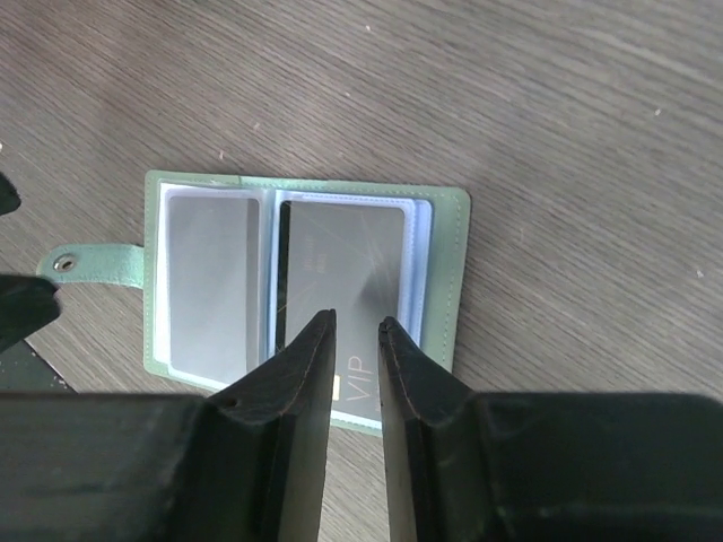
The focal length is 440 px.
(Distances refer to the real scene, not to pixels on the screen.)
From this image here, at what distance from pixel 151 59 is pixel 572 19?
0.19 metres

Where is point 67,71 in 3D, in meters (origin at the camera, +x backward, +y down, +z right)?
(-0.235, -0.107, -0.159)

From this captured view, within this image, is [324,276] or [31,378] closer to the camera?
[324,276]

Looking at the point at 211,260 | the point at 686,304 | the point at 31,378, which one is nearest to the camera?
the point at 686,304

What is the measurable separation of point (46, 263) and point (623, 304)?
0.772ft

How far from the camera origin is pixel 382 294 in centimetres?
17.4

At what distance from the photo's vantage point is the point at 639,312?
147mm

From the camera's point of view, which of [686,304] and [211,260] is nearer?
[686,304]

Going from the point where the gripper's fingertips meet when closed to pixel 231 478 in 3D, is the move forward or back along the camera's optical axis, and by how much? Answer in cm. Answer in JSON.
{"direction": "back", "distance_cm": 10.4}

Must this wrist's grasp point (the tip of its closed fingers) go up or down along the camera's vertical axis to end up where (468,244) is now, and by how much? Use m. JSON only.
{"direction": "up", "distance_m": 0.028}

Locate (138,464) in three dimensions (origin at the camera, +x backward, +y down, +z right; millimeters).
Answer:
(-31, 14, -16)

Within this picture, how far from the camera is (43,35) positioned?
0.782 ft

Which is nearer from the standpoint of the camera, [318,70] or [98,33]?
[318,70]

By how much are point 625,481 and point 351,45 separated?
179 mm

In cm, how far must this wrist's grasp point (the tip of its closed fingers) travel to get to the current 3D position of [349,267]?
3.4

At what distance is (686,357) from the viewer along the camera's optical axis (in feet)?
0.47

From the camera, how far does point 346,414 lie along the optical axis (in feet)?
0.62

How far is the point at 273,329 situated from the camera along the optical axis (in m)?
0.19

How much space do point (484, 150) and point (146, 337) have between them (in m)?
0.19

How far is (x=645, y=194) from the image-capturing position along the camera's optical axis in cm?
14.3

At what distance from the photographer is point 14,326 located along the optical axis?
4.55 inches

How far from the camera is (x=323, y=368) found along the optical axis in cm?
10.4

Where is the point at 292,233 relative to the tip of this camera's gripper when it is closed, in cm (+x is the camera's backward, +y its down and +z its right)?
(-3.4, -3.3, -2.7)

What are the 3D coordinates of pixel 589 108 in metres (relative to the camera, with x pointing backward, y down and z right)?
(-0.146, -0.054, 0.075)

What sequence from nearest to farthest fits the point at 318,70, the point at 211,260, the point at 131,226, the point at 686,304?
the point at 686,304, the point at 318,70, the point at 211,260, the point at 131,226

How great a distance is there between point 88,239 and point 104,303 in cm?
3.6
